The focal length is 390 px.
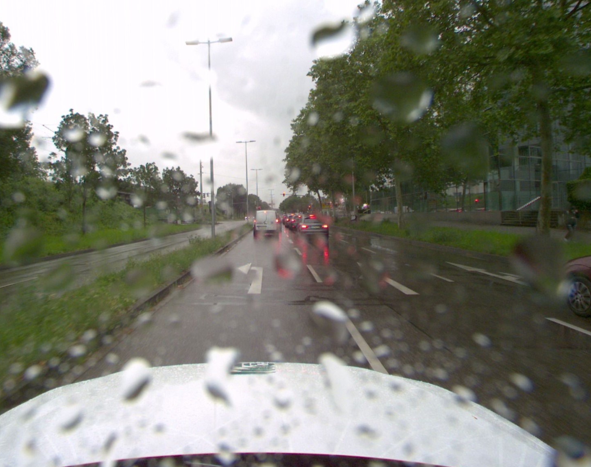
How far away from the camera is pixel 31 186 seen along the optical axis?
3485 cm

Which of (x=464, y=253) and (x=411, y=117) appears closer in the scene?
(x=464, y=253)

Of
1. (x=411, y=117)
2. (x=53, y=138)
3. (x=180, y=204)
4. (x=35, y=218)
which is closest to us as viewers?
(x=411, y=117)

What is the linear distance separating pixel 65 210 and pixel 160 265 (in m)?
33.5

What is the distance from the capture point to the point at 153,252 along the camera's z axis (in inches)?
410

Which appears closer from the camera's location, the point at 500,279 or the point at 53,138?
the point at 500,279

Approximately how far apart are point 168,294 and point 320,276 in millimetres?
3837

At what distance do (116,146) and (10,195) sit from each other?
10943mm

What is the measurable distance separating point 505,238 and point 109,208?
41.4 m

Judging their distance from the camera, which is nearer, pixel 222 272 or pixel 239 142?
pixel 222 272

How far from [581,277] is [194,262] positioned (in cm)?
803

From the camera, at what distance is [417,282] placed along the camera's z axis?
9065 mm

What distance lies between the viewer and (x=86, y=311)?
453 cm

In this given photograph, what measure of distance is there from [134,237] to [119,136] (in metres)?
8.55

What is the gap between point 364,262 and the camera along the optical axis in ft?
41.3

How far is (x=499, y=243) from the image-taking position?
16.4m

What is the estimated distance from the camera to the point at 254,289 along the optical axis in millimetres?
7903

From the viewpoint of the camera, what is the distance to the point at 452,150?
994 inches

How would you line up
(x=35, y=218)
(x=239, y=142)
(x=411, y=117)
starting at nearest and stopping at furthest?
(x=411, y=117), (x=35, y=218), (x=239, y=142)

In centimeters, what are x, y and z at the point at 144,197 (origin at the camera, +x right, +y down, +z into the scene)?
(-1695, -391, 4136)

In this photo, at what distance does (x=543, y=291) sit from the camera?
27.0ft

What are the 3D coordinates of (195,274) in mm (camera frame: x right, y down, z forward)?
(-2559, 1012, 9583)

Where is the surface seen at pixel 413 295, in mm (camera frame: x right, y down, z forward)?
(2028, 1090, 7647)
